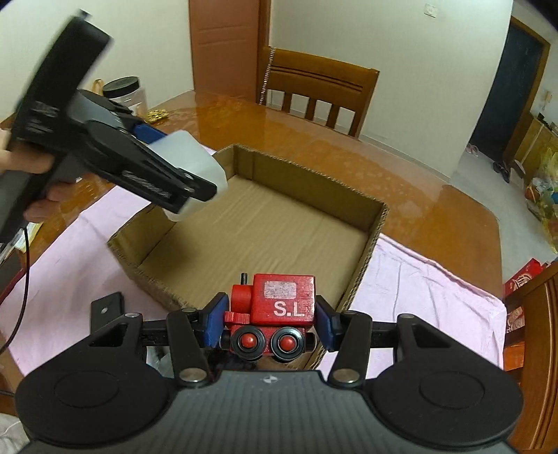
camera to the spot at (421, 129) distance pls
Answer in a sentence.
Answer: By my estimate, the spot at (421, 129) is 163.5 centimeters from the camera.
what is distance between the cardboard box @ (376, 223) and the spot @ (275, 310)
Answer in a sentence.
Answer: In the real scene, the cardboard box @ (376, 223) and the spot @ (275, 310) are separated by 24.8 centimeters, point to point.
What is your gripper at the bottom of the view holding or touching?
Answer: a shiny red and black object
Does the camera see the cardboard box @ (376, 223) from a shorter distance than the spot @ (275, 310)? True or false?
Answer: False
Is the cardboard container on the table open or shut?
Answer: open
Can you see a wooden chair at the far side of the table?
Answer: Yes, there is a wooden chair at the far side of the table.
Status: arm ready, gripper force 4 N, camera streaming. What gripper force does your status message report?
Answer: The reported gripper force is 4 N.
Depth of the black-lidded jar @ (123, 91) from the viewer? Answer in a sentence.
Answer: Measured from the camera, the black-lidded jar @ (123, 91) is 42.6 centimeters away.
